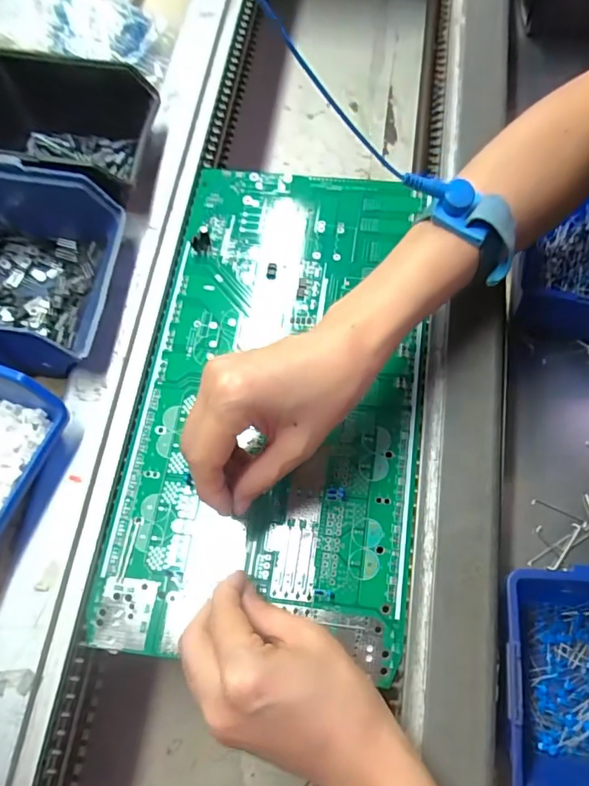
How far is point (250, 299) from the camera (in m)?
0.33
